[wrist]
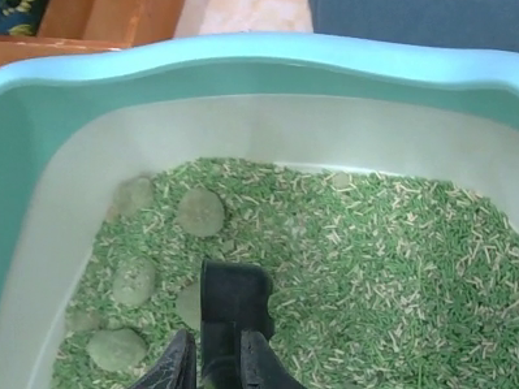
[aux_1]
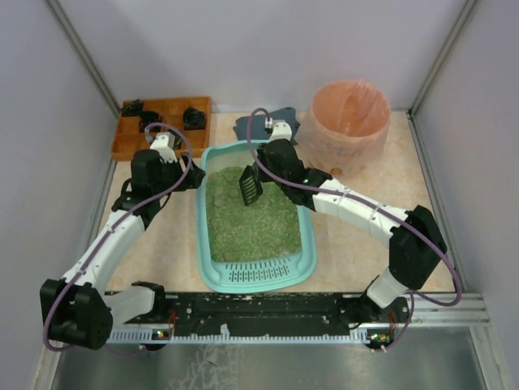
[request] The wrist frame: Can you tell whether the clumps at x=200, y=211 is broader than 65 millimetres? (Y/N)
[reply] N
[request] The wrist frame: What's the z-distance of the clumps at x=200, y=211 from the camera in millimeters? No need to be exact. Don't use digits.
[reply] three hundred forty-seven millimetres
